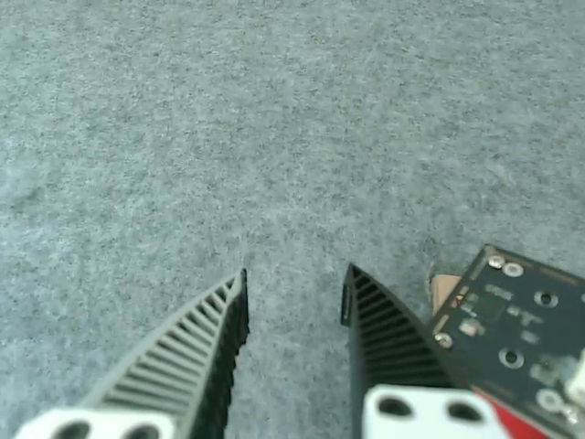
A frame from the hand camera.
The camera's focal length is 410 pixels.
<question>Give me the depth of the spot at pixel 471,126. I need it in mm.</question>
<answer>244</answer>
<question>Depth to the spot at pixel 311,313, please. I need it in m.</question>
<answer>0.199</answer>
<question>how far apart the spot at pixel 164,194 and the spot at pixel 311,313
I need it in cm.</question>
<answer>10.3</answer>
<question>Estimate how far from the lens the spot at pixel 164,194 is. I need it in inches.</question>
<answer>9.0</answer>
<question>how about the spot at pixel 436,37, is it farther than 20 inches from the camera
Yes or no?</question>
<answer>no</answer>
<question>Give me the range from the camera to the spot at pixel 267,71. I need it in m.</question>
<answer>0.264</answer>
